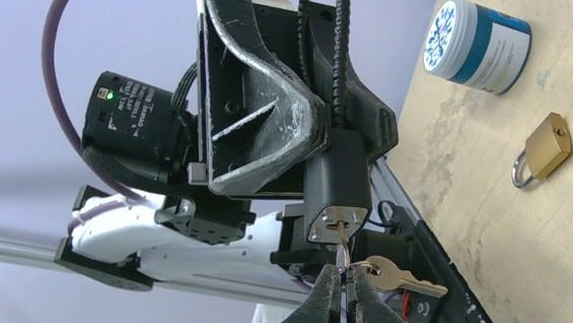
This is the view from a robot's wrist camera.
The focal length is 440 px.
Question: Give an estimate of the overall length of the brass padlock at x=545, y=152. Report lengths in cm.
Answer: 5.8

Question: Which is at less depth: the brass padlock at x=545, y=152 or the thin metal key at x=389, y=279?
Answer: brass padlock

